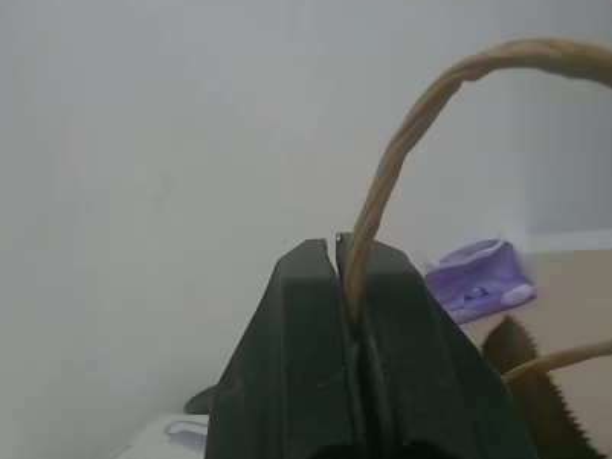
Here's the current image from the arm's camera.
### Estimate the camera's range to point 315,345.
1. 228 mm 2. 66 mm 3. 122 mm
2

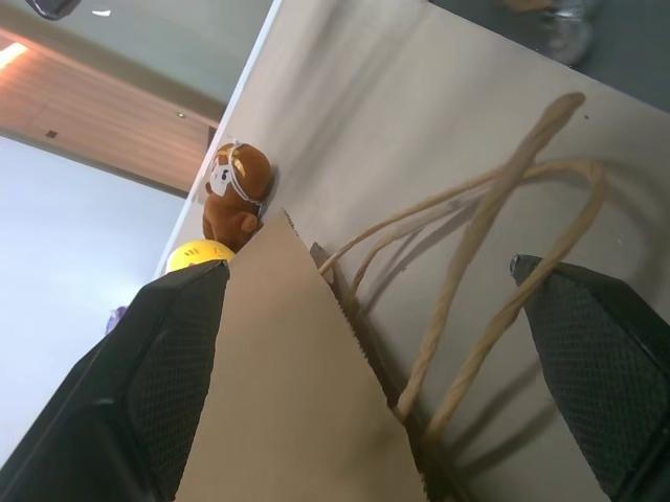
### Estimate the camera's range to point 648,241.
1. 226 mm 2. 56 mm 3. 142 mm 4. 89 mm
4

